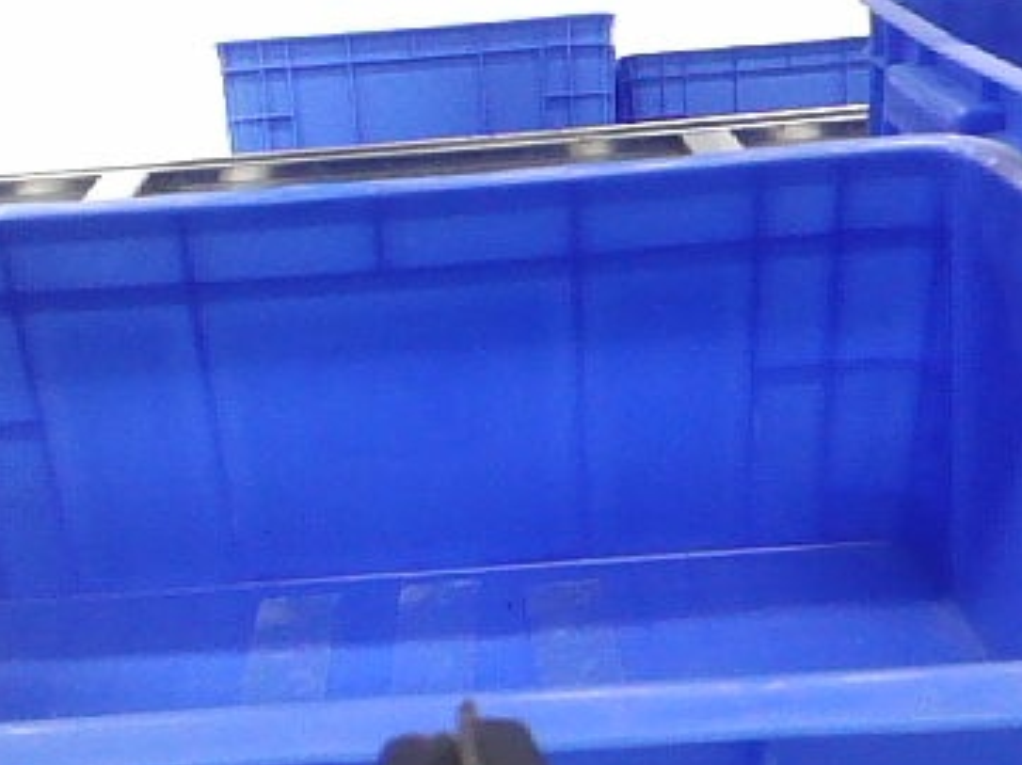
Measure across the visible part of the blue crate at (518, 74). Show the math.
Physical size ≈ 42.1 cm
Edges: (227, 99), (612, 68)
Size in pixels = √((612 - 227)² + (99 - 68)²) = 386 px
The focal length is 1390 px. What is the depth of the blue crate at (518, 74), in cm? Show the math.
Distance = focal length × physical size / size in pixels = 1390 × 42.1 / 386 = 151.6 cm
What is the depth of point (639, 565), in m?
0.548
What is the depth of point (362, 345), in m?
0.511
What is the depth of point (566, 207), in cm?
49.1
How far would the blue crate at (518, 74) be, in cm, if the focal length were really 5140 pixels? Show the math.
Distance = focal length × physical size / size in pixels = 5140 × 42.1 / 386 = 560.6 cm
